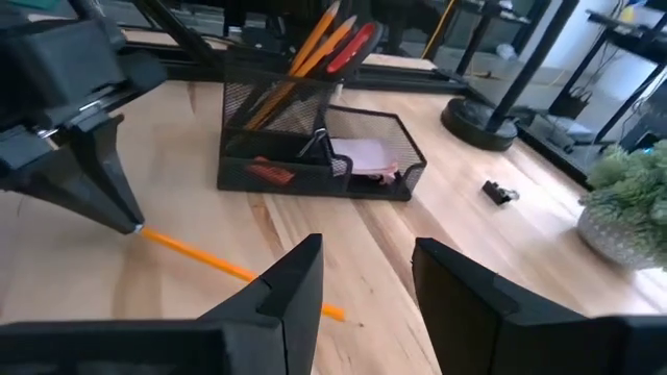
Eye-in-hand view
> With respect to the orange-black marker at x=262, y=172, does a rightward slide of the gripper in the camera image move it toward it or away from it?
away from it
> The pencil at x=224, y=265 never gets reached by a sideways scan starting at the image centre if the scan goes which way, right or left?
right
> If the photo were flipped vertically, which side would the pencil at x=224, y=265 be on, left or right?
left
